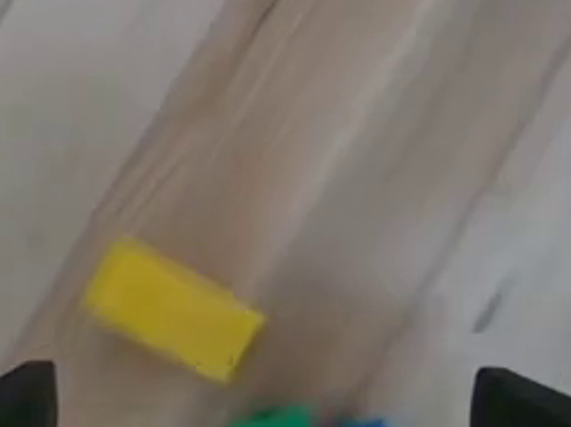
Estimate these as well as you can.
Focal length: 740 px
What is the true length of the small yellow block, not its size in pixels? Use cm. Answer in JSON. Answer: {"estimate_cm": 3.6}
Measured side to side, is the small yellow block larger than 5 cm? Answer in JSON. Answer: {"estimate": false}
distance camera the small yellow block
Use cm. Answer in JSON. Answer: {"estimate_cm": 16.2}
